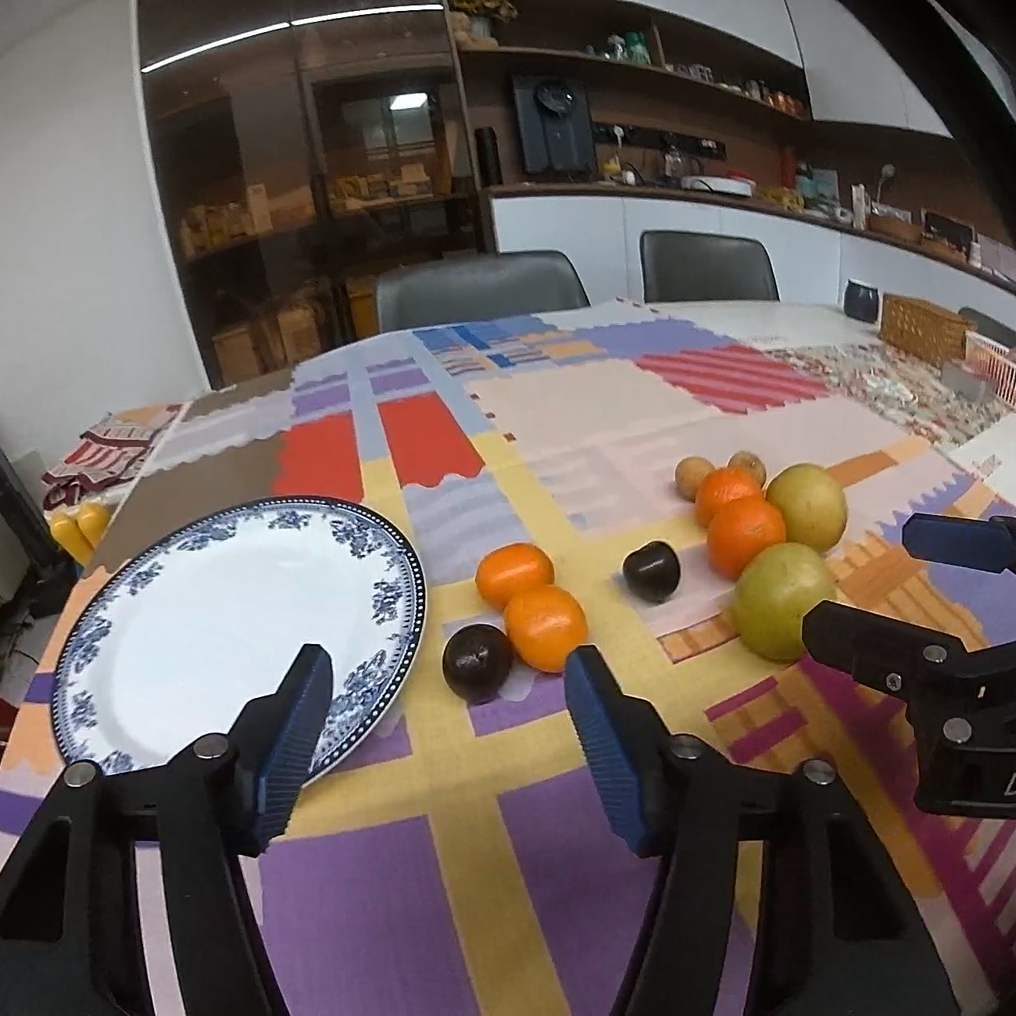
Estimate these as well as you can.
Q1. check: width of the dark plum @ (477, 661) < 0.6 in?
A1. no

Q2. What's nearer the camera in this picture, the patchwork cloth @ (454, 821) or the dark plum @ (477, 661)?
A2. patchwork cloth

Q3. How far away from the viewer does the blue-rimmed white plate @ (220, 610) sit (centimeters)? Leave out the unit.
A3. 24.0

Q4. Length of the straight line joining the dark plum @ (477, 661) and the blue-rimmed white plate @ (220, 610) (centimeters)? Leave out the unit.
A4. 15.0

